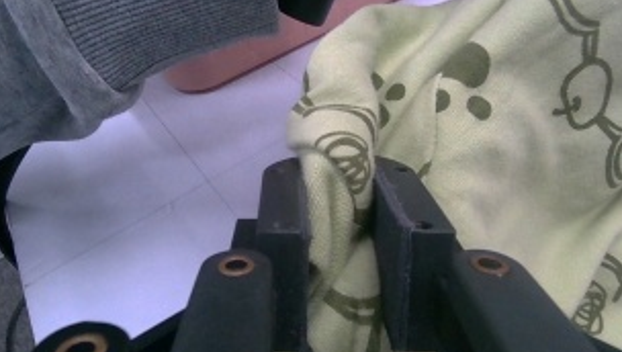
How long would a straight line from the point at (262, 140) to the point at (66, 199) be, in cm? approx 12.2 cm
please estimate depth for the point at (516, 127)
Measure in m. That's 0.125 m.
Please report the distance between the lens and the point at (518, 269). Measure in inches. 2.8 in or so.
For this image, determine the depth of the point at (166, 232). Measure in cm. Close to 23.2 cm.
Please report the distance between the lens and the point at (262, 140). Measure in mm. That's 272 mm.
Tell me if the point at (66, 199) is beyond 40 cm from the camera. No
